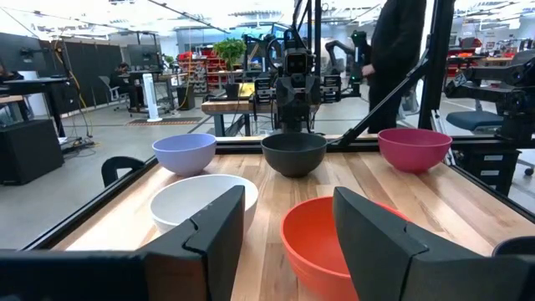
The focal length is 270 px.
Input: Against the black bowl at column 296, row 159 as a reference, what is the depth of the red bowl at column 309, row 237 relative to the camera? Answer farther or closer.
Options: farther | closer
Output: closer
Input: Hey, are your fingertips off to the right of the red bowl at column 309, row 237?
Options: Yes | No
Output: No
Input: If the black bowl at column 296, row 159 is your reference, is the red bowl at column 309, row 237 up or down in this image?
Options: up | down
Output: down
